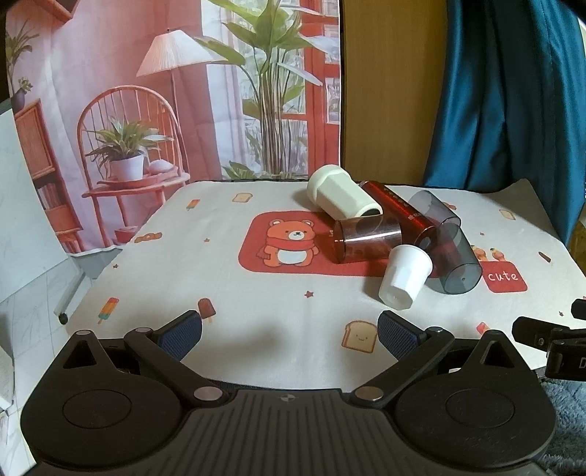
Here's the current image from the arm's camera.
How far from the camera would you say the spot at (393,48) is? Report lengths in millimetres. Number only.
522
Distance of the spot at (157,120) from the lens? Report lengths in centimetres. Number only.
71.2
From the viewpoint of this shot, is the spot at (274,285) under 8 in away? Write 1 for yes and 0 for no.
0
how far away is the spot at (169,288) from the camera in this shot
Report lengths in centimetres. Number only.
38.2
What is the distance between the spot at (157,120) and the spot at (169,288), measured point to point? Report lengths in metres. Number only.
0.604
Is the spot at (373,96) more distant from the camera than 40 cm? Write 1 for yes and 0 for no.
1
